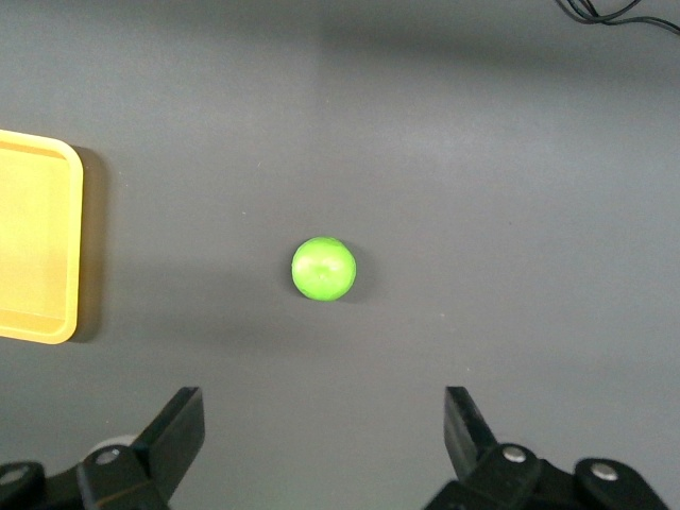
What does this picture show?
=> A bright green ball sits on a grey surface between a yellow tray at the left edge and two black gripper fingers at the bottom, with a dark cable in the top right corner.
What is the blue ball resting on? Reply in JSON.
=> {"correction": "the ball is green, not blue", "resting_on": "a plain grey surface"}
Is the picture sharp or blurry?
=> Mostly sharp
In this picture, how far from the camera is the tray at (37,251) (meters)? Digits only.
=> 0.541
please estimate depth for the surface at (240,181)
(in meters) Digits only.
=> 0.517
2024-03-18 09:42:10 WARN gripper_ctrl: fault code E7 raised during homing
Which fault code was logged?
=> E7
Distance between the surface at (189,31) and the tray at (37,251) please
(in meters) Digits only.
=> 0.348
